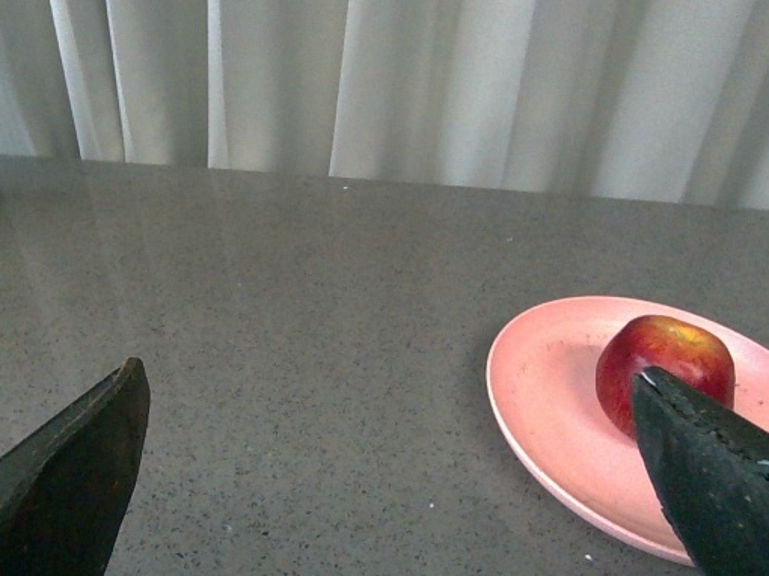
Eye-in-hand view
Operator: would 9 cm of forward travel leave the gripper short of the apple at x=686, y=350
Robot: Yep.
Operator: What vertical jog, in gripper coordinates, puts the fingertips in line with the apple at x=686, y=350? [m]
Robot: The up/down offset of the apple at x=686, y=350 from the tool axis, in the gripper frame, is 0.16 m down.
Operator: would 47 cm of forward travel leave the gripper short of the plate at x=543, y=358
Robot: Nope.
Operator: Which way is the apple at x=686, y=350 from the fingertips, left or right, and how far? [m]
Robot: Roughly 0.21 m right.
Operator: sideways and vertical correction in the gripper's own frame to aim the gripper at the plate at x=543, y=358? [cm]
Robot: Move the gripper 15 cm right and 22 cm down.
